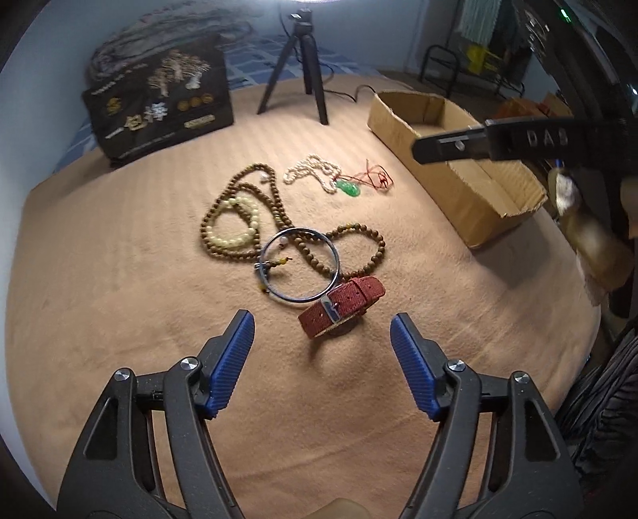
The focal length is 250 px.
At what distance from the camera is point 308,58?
0.29 meters

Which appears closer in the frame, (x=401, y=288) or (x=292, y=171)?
(x=401, y=288)

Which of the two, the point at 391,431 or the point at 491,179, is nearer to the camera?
the point at 391,431

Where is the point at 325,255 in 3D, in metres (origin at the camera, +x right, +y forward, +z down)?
(0.006, 0.224, 0.004)

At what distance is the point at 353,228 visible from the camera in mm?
241

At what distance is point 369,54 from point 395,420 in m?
2.14

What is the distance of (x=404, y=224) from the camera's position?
0.820 feet

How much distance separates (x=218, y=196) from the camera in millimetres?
240

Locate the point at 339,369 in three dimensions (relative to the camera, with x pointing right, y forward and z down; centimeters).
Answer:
(1.6, 17.1, 9.0)

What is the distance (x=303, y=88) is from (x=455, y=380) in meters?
0.56

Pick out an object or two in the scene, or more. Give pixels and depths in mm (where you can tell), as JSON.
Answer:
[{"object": "silver bangle", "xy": [298, 266]}, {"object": "tan blanket", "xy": [119, 279], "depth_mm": 191}, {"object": "red woven strap", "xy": [341, 306], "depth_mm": 146}]

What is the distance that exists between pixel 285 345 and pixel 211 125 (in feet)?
1.12

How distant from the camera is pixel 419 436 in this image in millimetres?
142

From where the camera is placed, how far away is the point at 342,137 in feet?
1.10

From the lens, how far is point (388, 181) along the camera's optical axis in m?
0.29

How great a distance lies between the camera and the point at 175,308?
0.18m

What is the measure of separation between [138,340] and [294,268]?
0.525 ft

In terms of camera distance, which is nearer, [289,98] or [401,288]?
[401,288]
